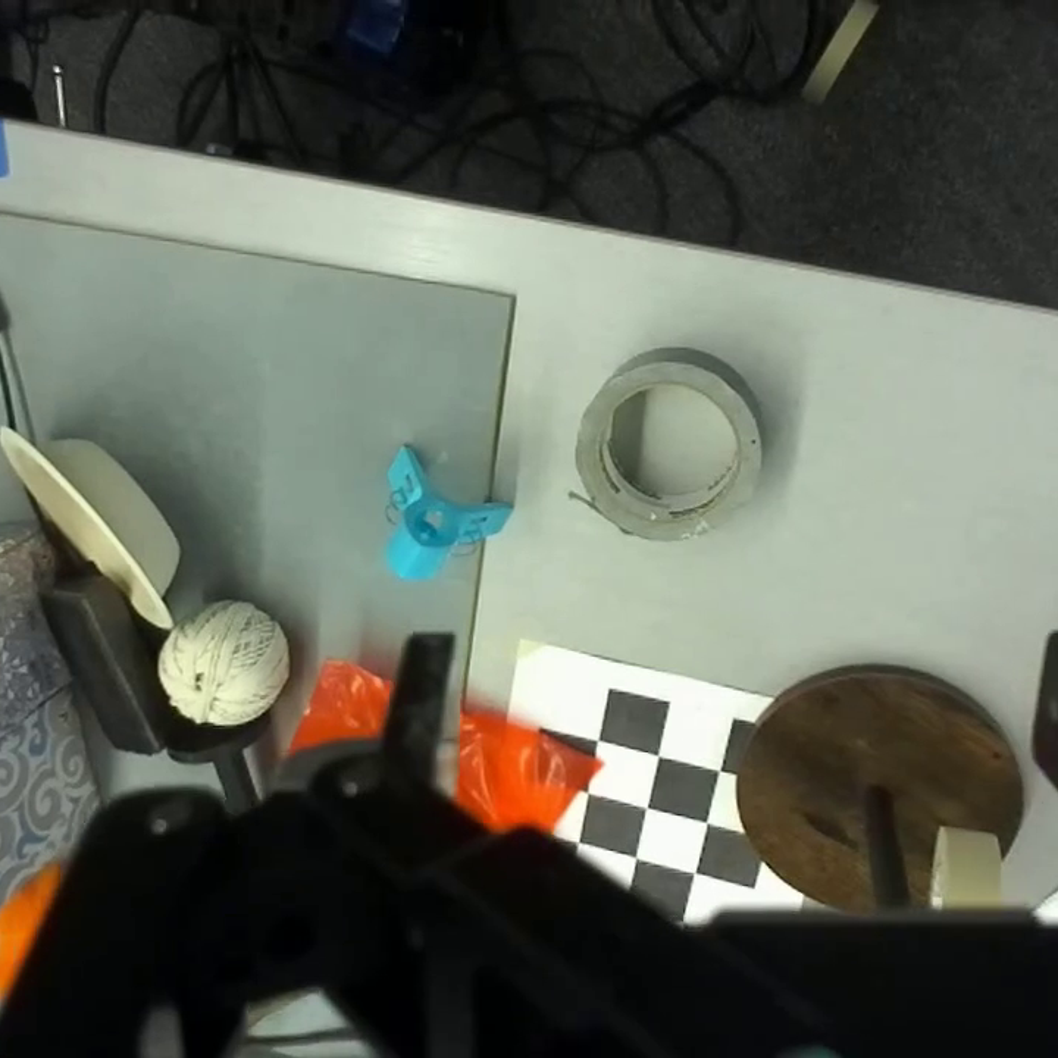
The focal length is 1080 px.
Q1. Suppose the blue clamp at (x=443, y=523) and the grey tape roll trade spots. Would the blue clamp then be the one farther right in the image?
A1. yes

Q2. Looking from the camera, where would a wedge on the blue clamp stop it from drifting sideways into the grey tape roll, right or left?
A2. right

